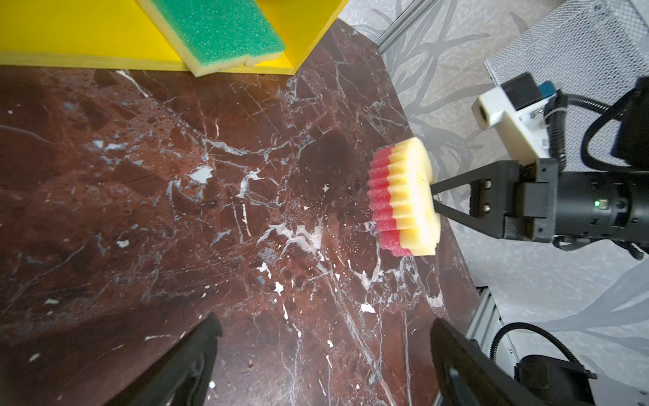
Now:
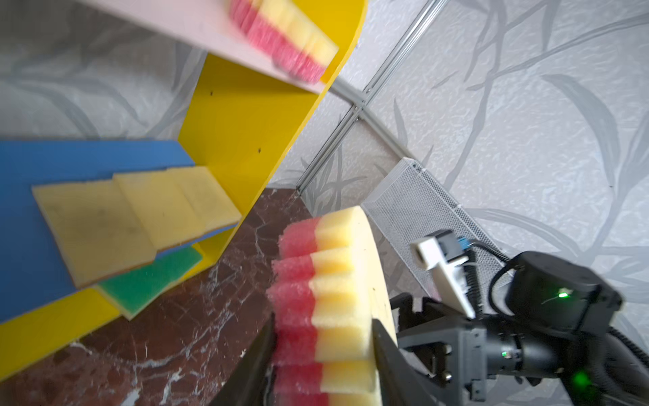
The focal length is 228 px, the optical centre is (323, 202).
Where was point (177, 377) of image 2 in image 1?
[256, 176]
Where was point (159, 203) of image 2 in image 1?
out of view
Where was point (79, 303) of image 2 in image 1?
[124, 18]
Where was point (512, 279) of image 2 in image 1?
moved
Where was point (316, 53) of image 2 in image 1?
out of view
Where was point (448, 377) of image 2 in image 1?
moved
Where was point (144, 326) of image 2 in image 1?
[213, 100]
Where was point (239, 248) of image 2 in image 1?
[319, 74]
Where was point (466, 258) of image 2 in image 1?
moved
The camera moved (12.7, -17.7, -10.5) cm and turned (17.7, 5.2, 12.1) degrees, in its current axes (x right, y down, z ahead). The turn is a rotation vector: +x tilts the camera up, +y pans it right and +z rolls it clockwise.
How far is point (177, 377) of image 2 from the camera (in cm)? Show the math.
Same point in image 1: (256, 176)
Lens distortion: small, but non-square pixels can throw off triangulation
Depth ~ 34.1 cm
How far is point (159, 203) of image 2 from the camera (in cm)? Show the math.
Same point in image 1: out of view, so can't triangulate
Depth ~ 31.4 cm
